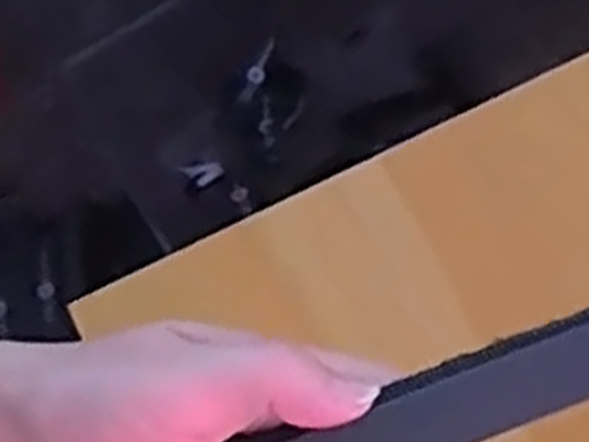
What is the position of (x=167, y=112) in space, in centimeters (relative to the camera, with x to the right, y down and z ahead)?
(-10.3, -8.8, 98.3)

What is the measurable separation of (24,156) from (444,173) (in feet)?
2.008

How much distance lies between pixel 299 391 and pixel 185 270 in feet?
0.456

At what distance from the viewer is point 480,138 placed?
0.425m

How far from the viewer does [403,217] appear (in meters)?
0.425

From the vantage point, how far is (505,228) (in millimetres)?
426

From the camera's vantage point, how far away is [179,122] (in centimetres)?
98.7

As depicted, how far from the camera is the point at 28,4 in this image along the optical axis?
1016mm

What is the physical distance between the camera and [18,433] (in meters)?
0.308

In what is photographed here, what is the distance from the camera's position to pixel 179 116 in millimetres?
986

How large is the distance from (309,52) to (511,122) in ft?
1.849

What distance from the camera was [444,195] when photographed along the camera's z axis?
0.426 m

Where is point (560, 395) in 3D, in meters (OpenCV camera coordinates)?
(0.064, 0.042, 0.274)

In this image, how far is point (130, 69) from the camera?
96.2 cm

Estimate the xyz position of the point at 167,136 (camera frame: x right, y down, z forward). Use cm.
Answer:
(-10.4, -7.0, 99.0)
